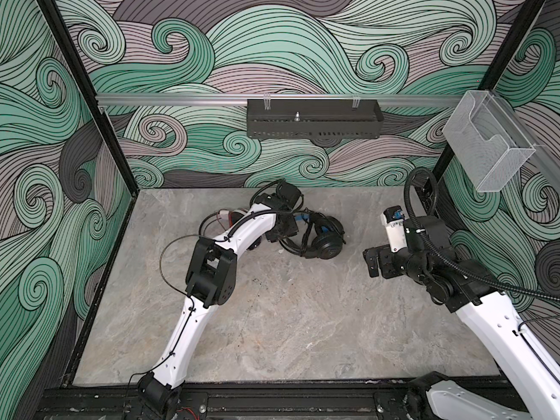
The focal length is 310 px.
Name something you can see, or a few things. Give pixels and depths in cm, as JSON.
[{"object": "black base mounting rail", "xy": [284, 411], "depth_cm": 76.1}]
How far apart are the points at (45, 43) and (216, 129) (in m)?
0.511
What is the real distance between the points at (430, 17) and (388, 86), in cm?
19.9
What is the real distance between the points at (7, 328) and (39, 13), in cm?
76.1
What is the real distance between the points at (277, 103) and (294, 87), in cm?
7.3
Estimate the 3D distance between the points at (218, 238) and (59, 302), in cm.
52.8
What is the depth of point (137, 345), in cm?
85.6
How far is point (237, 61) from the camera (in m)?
0.916
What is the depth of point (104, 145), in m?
1.081
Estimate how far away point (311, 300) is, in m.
0.945
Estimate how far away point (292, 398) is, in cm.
77.8
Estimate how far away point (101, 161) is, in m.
1.058
